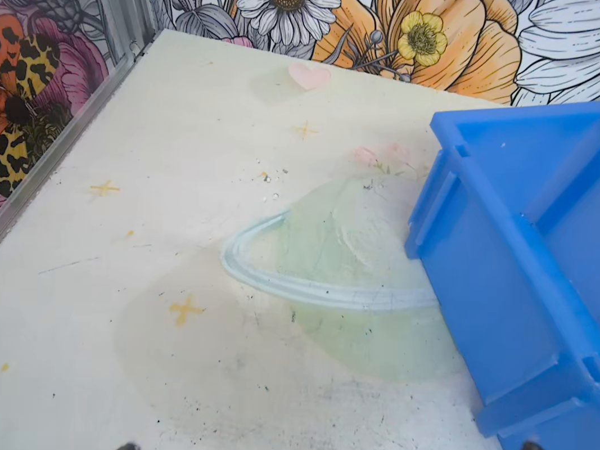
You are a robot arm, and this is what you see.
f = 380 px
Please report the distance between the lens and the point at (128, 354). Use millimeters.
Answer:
270mm
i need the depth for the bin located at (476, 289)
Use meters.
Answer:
0.248m
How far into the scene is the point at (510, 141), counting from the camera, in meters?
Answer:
0.275m
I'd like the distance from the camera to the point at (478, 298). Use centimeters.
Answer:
24.8cm
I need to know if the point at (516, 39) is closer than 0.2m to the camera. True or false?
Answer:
False
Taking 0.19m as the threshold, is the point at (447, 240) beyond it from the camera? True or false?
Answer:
True
